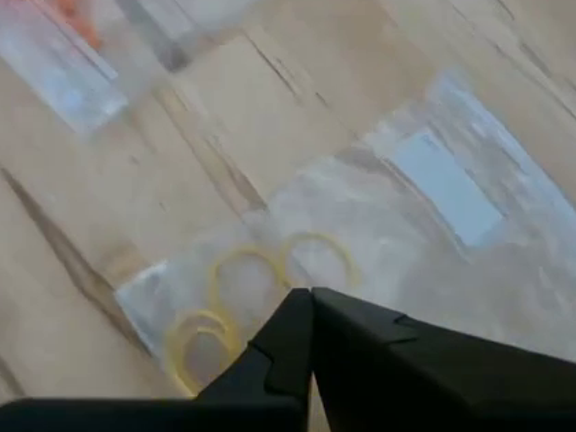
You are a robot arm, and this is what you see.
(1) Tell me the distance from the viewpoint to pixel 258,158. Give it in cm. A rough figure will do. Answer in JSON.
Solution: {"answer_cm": 16}
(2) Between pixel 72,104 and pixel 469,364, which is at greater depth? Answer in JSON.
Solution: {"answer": "pixel 72,104"}
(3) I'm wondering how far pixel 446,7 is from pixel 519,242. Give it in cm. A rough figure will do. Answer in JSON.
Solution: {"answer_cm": 10}
